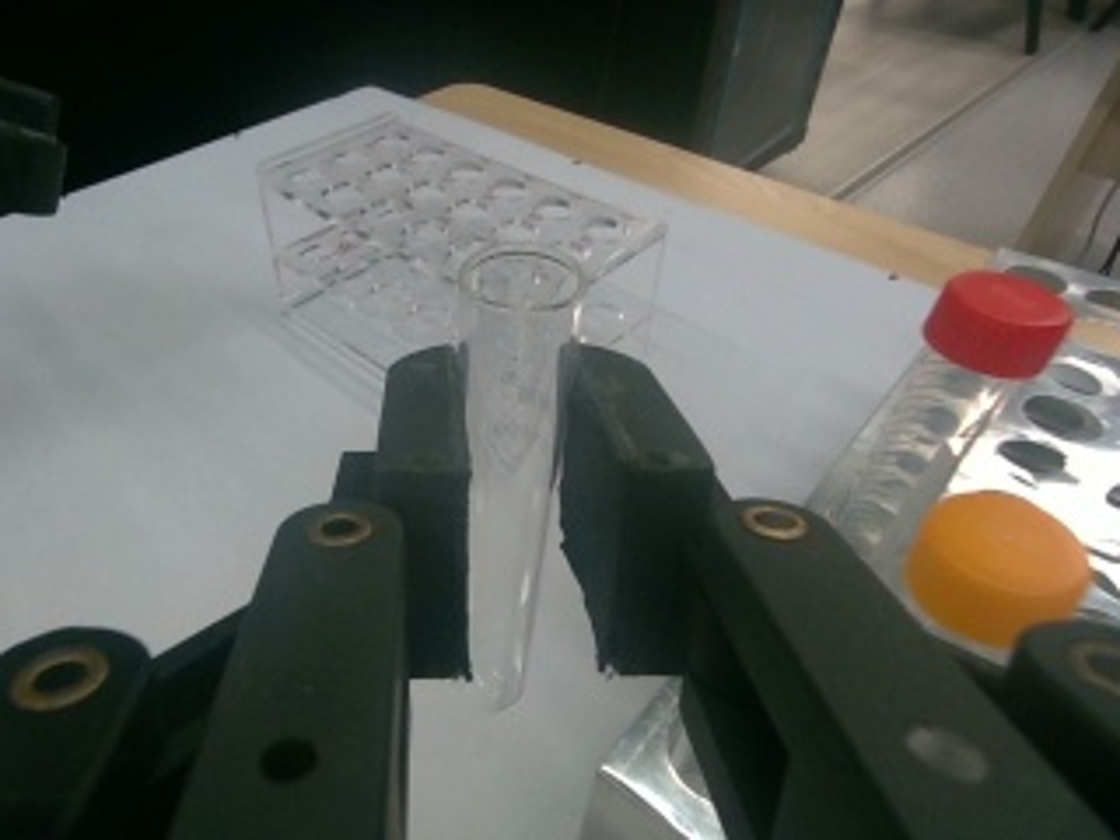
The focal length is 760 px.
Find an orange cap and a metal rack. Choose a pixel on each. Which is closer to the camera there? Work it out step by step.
Orange cap: at (992, 561), depth ≈ 10.3 cm
Metal rack: at (1118, 421), depth ≈ 20.0 cm
Depths: 10.3 < 20.0
Closer: orange cap
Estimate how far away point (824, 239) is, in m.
0.453
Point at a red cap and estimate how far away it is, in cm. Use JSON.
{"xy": [999, 323], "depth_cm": 13.1}
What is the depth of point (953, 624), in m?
0.107
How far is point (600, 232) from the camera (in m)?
0.286
